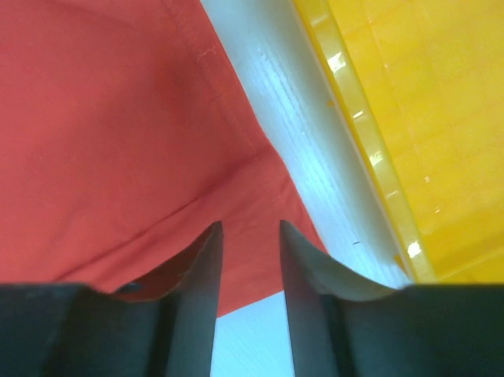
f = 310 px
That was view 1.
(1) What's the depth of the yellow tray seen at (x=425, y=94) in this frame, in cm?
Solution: 18.9 centimeters.
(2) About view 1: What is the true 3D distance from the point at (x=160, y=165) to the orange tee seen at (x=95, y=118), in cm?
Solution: 4.8 centimeters.
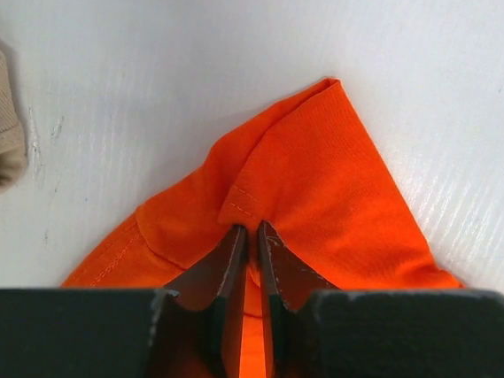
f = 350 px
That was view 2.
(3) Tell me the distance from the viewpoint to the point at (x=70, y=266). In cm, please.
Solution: 16.8 centimeters.
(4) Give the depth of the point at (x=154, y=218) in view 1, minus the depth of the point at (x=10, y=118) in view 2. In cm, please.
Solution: 7.8 centimeters.
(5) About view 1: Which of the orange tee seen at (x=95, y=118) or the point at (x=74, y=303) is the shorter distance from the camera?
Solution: The point at (x=74, y=303).
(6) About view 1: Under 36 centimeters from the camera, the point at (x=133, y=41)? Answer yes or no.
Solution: Yes.
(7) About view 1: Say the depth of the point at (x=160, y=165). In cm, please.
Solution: 20.0 centimeters.
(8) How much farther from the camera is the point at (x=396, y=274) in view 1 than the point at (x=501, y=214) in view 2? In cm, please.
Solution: 7.2 centimeters.
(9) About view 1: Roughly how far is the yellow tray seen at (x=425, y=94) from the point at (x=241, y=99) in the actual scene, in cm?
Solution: 11.4 centimeters.
